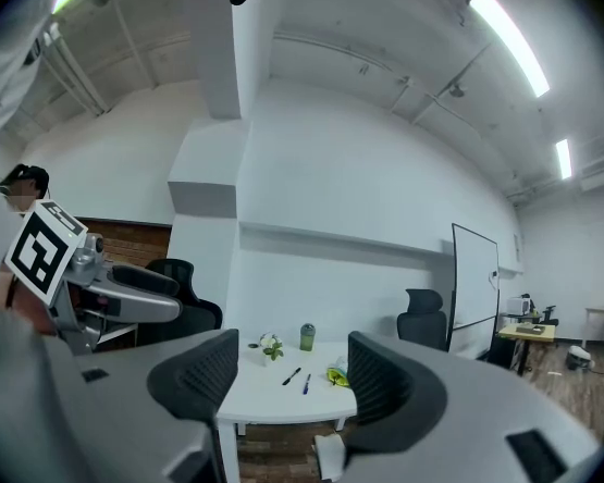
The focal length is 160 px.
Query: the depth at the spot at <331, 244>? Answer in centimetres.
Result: 119.5cm
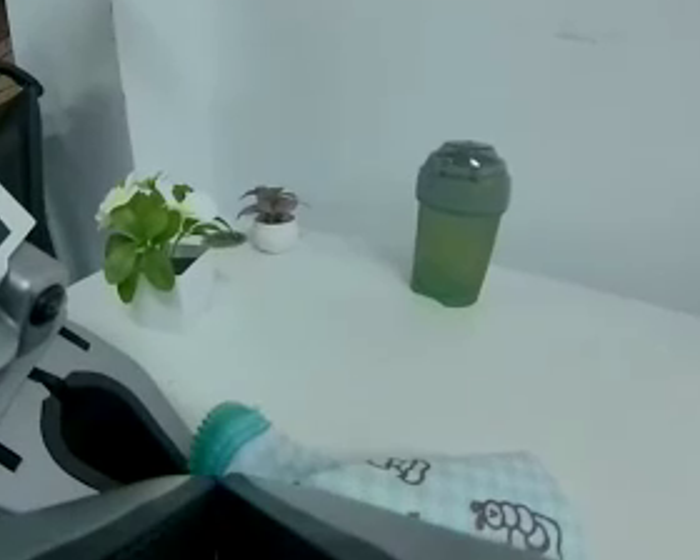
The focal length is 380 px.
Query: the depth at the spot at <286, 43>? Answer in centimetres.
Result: 54.5cm
